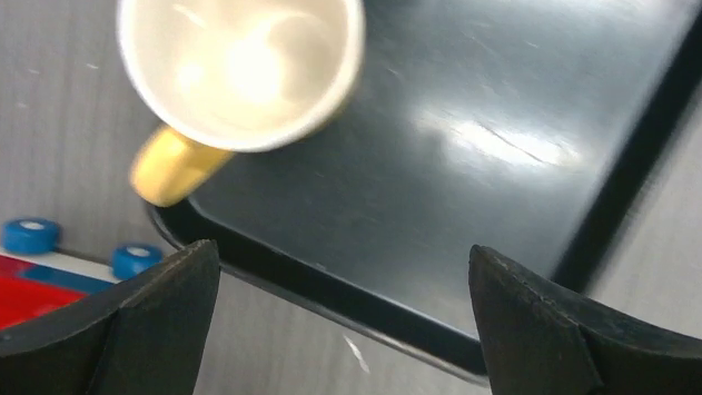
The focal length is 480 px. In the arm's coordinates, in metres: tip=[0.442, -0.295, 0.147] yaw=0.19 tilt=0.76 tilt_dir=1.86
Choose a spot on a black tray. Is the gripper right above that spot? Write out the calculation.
Black tray: pixel (535, 68)
Where the gripper would land: (365, 201)
Gap right in the image ≈ 0.090 m
Gap up in the image ≈ 0.072 m
Image right, in the arm's axes = (cos(yaw), sin(yaw)) = (cos(0.19), sin(0.19)) = (0.982, 0.189)
Image up, in the arm's axes = (-sin(yaw), cos(yaw)) = (-0.189, 0.982)
Move = gap right × image right + gap up × image up = 0.090 × (0.982, 0.189) + 0.072 × (-0.189, 0.982) = (0.075, 0.088) m
Target = tip + move = (0.442, -0.295) + (0.075, 0.088) = (0.517, -0.207) m
Distance to move = √(0.075² + 0.088²) = 0.116 m
Lined up (within 0.02 m)? 0.116 ≥ 0.02, so no
